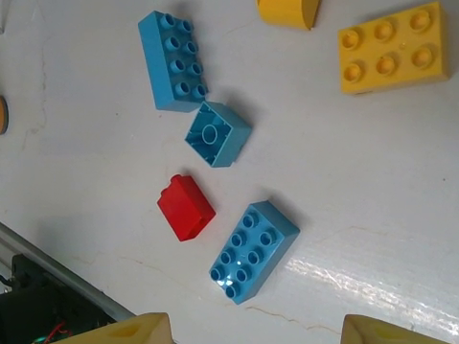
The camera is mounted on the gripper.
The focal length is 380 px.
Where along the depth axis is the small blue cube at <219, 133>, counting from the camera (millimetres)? Roughly 243 mm from the viewpoint.
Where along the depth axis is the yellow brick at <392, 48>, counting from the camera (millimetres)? Depth: 175 mm.
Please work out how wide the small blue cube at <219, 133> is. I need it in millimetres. I'd say 37 mm.
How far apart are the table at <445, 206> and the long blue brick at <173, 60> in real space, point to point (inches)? 7.4 in
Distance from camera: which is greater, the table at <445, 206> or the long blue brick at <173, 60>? The long blue brick lies farther out.
